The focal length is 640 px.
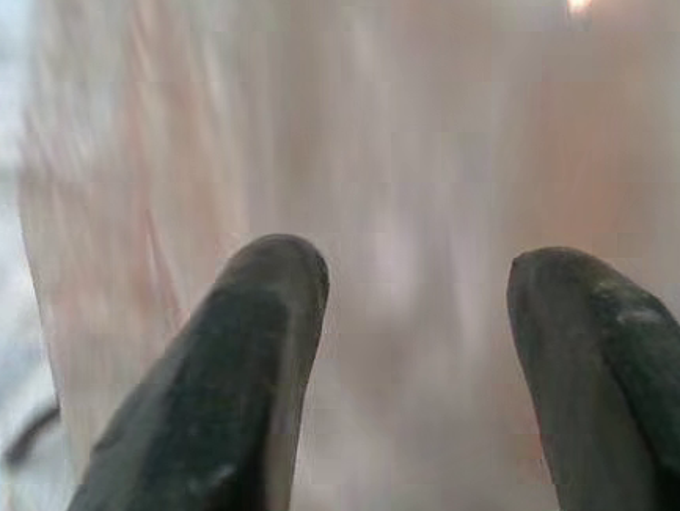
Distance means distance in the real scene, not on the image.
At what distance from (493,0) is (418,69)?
2.7 centimetres

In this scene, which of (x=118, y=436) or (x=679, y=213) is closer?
(x=118, y=436)

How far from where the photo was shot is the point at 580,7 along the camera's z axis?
11.2 centimetres

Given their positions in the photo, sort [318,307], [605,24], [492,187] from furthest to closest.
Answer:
[492,187], [605,24], [318,307]

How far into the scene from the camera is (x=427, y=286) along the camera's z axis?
0.15m

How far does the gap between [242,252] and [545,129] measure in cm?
6.6

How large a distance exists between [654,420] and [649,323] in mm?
14

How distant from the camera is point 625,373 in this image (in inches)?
2.45

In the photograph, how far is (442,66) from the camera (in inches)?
5.62

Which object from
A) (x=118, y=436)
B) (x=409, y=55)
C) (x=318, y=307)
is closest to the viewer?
(x=118, y=436)

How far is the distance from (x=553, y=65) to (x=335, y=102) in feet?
0.25

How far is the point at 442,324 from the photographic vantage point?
0.15 meters

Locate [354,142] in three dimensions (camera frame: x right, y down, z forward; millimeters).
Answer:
(4, -32, 175)

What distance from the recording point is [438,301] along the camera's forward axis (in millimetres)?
148

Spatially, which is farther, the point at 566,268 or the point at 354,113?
the point at 354,113

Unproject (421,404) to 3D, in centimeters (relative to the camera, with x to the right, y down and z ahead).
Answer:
(2.1, 3.7, 15.5)

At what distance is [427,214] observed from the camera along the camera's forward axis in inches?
5.92

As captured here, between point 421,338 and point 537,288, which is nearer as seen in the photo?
point 537,288

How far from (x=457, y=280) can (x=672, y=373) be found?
0.269 feet

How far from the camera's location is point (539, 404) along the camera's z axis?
8.5 cm

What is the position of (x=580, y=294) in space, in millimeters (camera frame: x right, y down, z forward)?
(31, 5, 77)

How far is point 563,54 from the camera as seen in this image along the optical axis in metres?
0.12

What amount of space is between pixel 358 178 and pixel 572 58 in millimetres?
73
